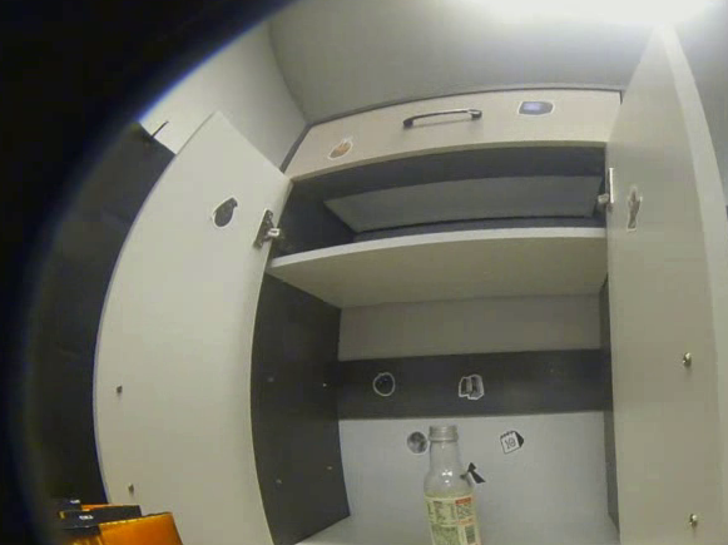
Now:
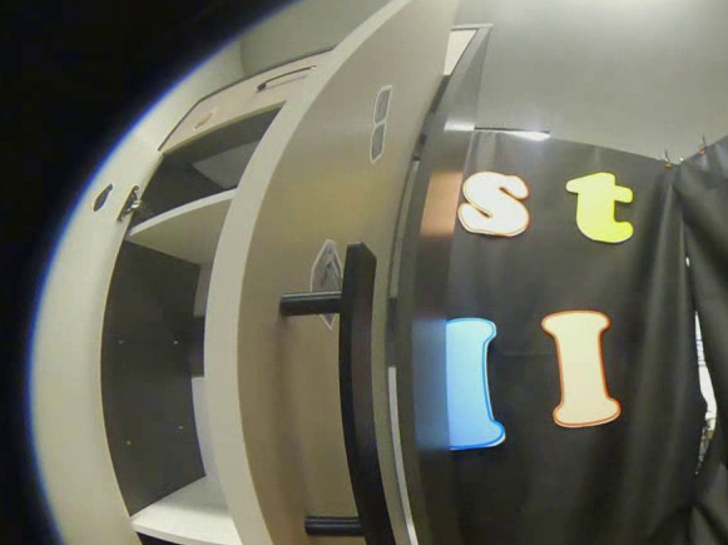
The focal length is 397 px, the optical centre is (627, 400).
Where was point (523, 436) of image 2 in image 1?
hidden
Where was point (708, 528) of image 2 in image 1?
out of view
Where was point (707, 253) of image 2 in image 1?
out of view
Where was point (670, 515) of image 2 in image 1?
out of view
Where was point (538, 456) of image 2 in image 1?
hidden
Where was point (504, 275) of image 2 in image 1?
hidden
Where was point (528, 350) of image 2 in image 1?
hidden
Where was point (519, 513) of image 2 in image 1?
hidden
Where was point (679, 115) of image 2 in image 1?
out of view
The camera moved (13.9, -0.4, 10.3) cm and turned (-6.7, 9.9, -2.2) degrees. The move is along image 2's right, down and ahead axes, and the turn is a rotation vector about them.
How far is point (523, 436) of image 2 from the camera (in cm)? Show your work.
Match in image 1: hidden, so can't triangulate
Depth by eye ≈ 87.3 cm
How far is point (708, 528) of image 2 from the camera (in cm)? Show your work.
Match in image 1: out of view, so can't triangulate
Depth by eye ≈ 100.4 cm
